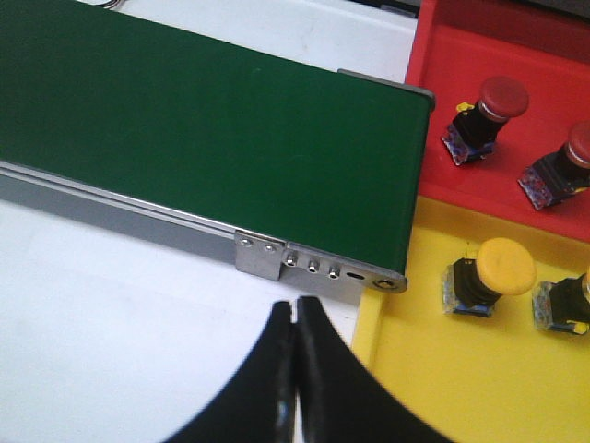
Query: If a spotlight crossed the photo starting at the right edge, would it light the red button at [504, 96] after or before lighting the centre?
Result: before
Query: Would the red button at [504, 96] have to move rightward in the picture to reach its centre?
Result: no
